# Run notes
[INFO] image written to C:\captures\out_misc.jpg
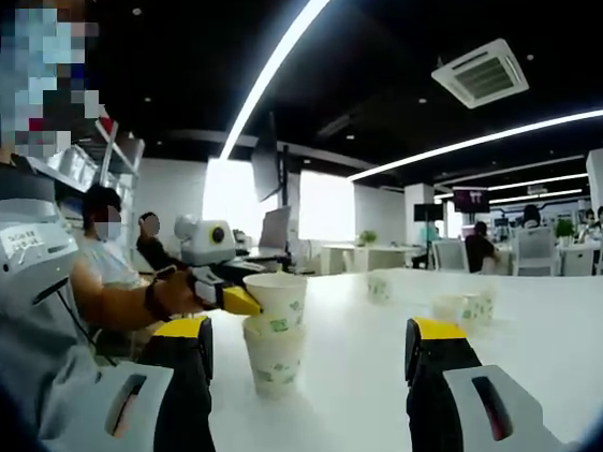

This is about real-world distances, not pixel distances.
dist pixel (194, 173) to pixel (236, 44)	344cm
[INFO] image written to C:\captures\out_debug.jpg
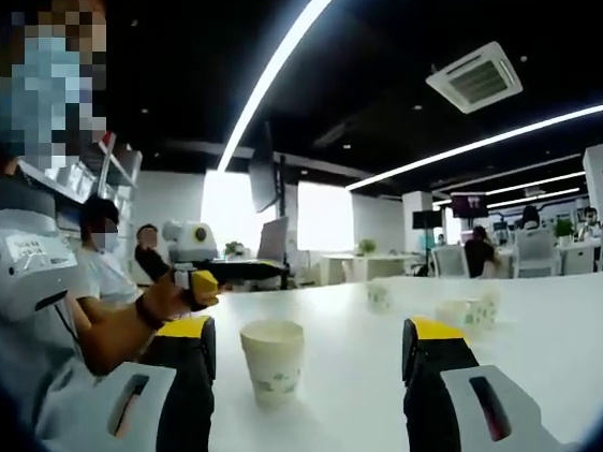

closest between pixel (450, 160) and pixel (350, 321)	pixel (350, 321)
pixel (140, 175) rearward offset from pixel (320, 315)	351cm
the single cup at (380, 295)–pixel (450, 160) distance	527cm
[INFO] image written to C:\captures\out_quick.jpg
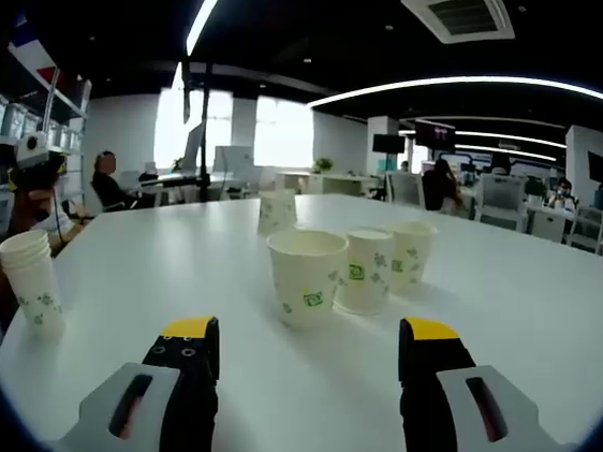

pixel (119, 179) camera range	326cm
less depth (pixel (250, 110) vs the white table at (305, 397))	the white table at (305, 397)
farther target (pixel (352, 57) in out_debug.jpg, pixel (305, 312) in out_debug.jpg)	pixel (352, 57) in out_debug.jpg
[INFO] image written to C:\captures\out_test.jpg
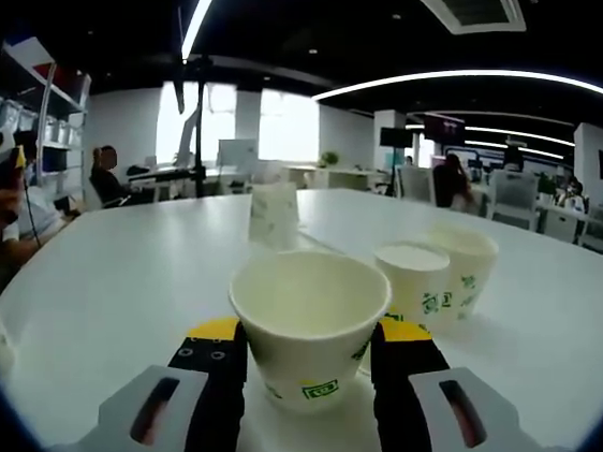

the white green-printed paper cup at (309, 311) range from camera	12cm
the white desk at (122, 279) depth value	22cm
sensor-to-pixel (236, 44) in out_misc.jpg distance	181cm
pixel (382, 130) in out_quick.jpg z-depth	595cm
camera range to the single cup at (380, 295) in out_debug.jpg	59cm
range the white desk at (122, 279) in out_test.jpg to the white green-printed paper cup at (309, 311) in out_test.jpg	26cm
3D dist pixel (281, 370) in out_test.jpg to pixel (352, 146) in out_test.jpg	691cm
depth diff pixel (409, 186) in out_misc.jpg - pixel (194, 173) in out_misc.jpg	188cm
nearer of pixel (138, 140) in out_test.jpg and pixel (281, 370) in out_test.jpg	pixel (281, 370) in out_test.jpg
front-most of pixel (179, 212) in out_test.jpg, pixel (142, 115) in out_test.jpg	pixel (179, 212) in out_test.jpg
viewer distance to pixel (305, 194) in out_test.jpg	88cm
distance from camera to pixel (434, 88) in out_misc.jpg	226cm
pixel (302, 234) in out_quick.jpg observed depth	23cm
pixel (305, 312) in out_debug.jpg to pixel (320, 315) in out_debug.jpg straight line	5cm
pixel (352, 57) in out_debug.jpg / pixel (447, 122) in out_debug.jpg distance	209cm
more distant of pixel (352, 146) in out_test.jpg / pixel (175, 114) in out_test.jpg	pixel (352, 146) in out_test.jpg
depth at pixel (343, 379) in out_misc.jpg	26cm
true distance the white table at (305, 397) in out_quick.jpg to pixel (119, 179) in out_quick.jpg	479cm
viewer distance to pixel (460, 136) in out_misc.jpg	333cm
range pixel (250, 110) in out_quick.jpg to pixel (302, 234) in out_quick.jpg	550cm
